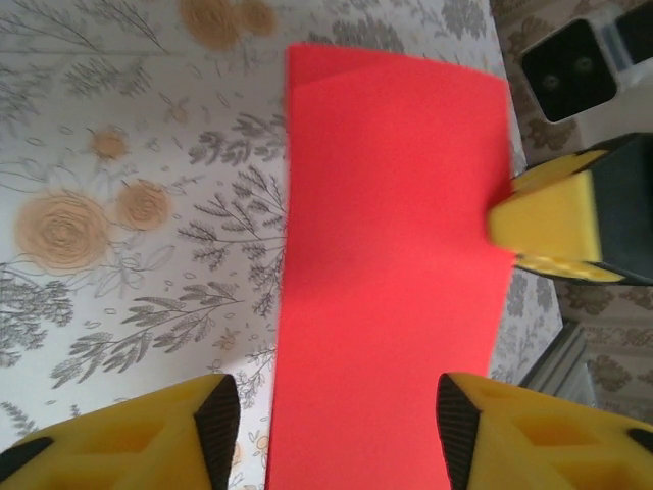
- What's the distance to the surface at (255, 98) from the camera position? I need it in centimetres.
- Maybe 29.0 centimetres.
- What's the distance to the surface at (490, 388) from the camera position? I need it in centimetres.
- Maybe 7.9 centimetres.
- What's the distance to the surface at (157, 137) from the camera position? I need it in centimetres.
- Maybe 24.0 centimetres.
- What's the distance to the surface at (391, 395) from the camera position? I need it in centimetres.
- Maybe 16.4 centimetres.
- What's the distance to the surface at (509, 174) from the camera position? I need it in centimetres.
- Maybe 16.5 centimetres.
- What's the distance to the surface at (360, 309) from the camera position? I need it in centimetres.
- Maybe 15.1 centimetres.
